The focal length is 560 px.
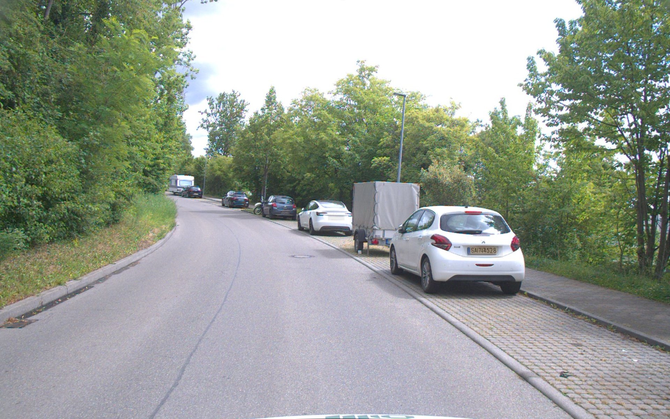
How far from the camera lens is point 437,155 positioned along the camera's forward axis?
25105 mm

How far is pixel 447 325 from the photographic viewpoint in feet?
24.1

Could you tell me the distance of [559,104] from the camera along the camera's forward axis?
551 inches

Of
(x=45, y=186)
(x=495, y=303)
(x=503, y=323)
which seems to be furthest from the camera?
(x=45, y=186)

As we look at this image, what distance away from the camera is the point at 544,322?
24.6ft

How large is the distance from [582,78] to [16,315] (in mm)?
10475

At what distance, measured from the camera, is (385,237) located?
15.8 m

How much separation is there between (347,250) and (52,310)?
10284mm

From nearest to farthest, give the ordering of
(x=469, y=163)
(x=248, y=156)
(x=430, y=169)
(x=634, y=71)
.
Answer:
(x=634, y=71) → (x=430, y=169) → (x=469, y=163) → (x=248, y=156)

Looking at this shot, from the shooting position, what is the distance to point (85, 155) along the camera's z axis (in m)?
12.1

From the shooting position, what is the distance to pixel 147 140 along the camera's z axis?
1972cm

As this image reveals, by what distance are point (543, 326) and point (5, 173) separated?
777 centimetres

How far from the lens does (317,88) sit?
4078cm

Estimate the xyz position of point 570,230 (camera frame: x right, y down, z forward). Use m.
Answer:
(6.49, 0.67, 15.88)

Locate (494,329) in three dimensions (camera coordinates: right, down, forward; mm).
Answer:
(1908, 1447, 6969)

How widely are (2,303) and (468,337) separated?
5995 mm

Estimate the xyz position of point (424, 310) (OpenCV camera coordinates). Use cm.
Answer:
(124, 148, 832)

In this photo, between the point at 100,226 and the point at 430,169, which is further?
the point at 430,169

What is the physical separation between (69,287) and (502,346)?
702cm

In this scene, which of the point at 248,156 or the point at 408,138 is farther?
the point at 248,156

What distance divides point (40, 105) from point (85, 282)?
4.11 meters

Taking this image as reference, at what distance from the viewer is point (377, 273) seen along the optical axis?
12.6m

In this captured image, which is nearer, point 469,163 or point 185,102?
point 469,163
